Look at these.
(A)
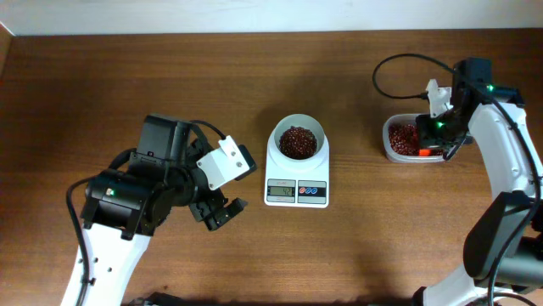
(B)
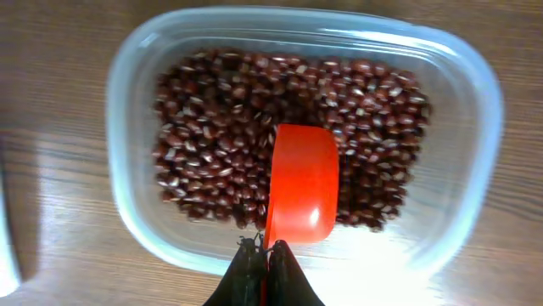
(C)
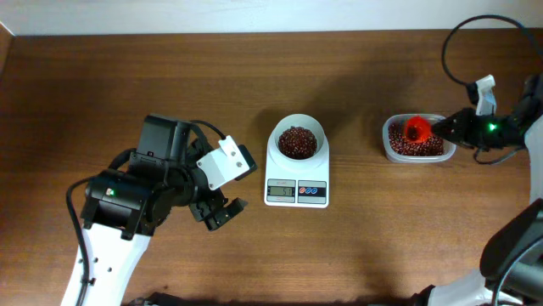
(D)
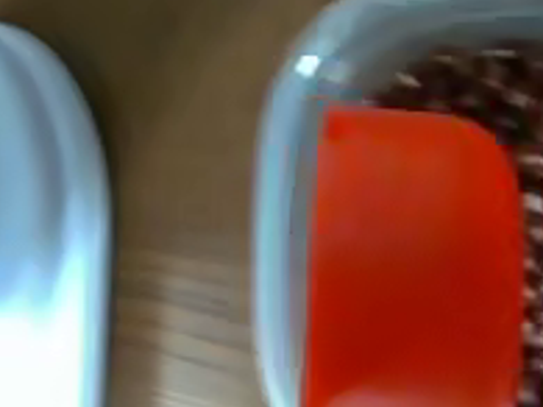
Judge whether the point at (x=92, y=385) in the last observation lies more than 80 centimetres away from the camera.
no
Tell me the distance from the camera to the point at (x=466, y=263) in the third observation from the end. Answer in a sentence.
The camera depth at the point at (x=466, y=263) in the third observation from the end is 20.3 centimetres.
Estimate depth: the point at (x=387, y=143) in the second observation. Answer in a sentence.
The point at (x=387, y=143) in the second observation sits 14.5 centimetres from the camera.
